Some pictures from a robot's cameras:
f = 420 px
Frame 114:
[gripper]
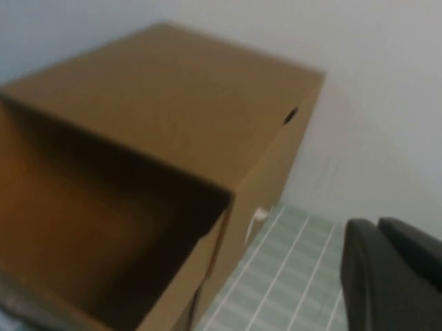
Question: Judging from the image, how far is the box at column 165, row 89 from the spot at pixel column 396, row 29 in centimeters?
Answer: 30.4

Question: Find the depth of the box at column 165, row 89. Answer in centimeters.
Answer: 48.4

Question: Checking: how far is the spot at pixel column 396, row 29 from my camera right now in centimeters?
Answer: 53.4

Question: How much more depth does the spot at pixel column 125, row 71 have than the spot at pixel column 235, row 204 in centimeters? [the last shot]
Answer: 12.5

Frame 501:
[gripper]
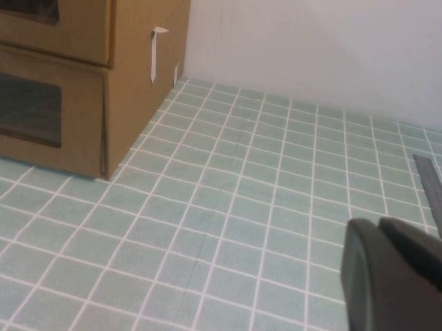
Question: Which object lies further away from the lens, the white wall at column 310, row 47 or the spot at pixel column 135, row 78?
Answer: white wall at column 310, row 47

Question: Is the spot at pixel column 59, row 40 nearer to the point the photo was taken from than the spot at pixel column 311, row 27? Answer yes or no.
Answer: Yes.

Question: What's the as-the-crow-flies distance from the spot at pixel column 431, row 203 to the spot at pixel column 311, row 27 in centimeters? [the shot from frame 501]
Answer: 33.5

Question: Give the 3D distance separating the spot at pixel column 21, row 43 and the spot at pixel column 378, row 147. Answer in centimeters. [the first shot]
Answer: 69.1

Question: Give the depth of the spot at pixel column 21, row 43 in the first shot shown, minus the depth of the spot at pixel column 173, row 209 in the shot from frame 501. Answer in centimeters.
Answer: 34.9

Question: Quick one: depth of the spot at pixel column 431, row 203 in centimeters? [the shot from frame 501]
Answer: 56.7

